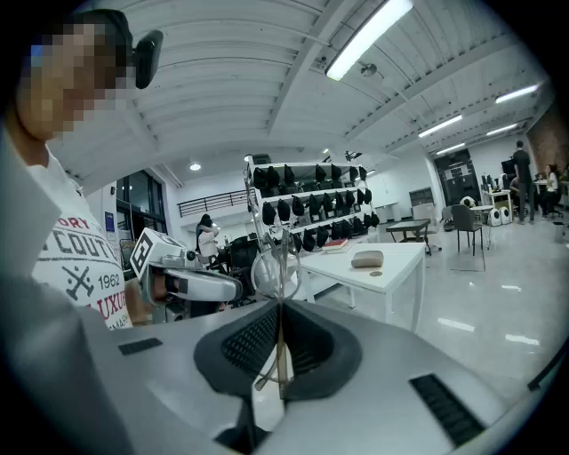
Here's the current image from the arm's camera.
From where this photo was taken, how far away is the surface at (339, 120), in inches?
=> 83.7 inches
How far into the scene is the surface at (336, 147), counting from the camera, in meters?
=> 2.595 meters
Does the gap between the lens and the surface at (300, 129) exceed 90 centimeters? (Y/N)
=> Y
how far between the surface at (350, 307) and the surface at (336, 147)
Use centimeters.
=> 305.1 centimeters
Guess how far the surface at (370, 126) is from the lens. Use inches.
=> 82.7 inches
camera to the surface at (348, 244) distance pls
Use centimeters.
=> 110.7 centimeters
